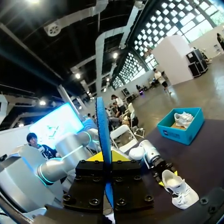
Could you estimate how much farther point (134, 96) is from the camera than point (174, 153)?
approximately 6.75 meters
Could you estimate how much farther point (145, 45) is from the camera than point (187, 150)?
approximately 5.14 meters
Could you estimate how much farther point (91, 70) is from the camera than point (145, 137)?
approximately 5.86 meters
